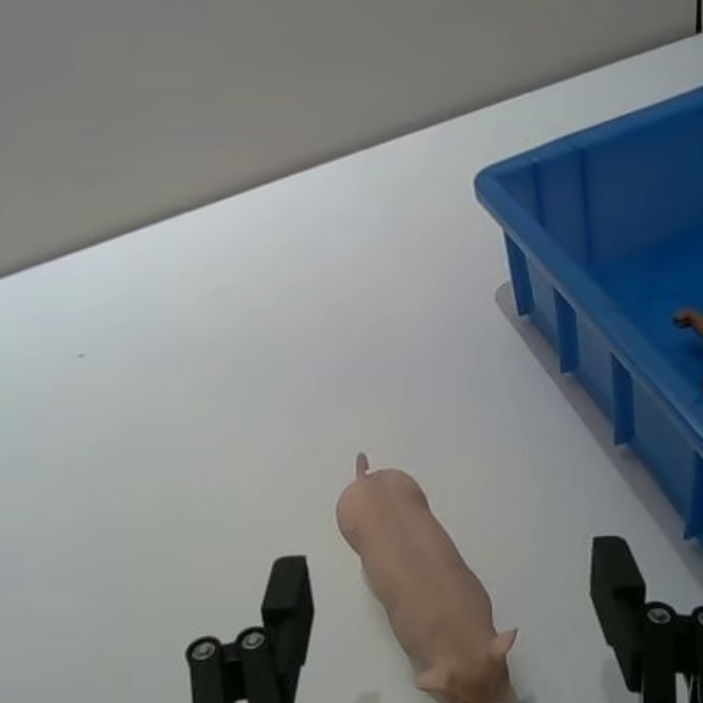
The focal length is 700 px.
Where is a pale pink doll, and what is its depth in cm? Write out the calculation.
Location: (424, 584)
Edges: (385, 611), (463, 560)
Span in the image = sqrt((463 - 385)^2 + (611 - 560)^2) = 93 px
Actual span: about 2.4 cm
Depth = focal length * actual span / span in the image = 700 * 2.4 / 93 = 18.1 cm
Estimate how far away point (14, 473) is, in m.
0.320
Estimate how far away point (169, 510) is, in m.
0.287
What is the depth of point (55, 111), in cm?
44.8
